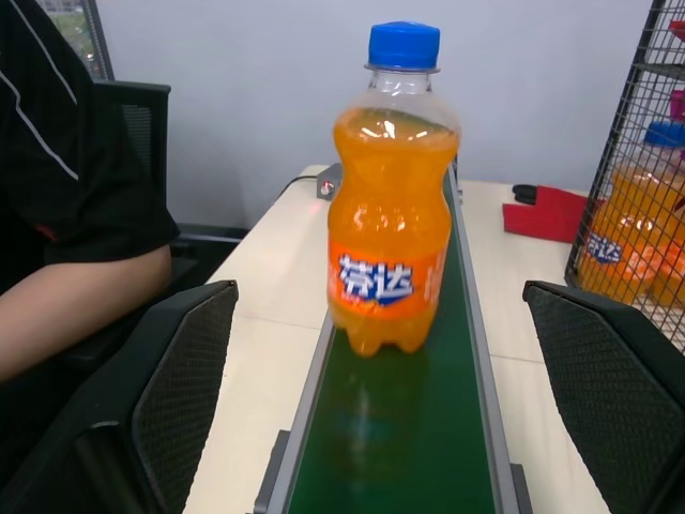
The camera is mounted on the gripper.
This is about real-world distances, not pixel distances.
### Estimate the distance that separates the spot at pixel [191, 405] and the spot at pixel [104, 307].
438 mm.

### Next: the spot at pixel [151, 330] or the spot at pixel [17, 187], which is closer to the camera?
The spot at pixel [151, 330].

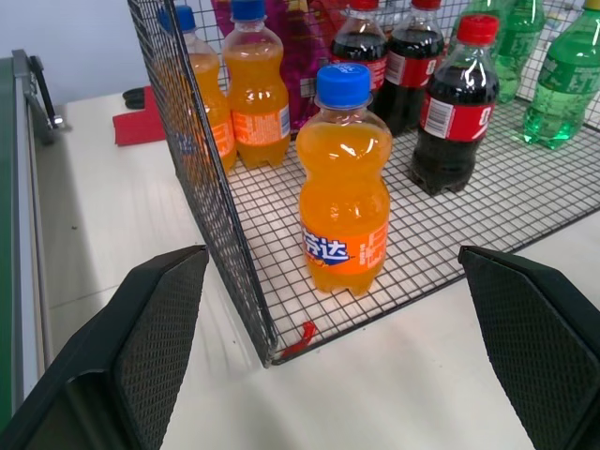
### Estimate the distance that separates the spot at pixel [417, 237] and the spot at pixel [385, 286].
70 mm.

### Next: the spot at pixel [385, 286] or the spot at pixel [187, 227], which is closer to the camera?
The spot at pixel [385, 286].

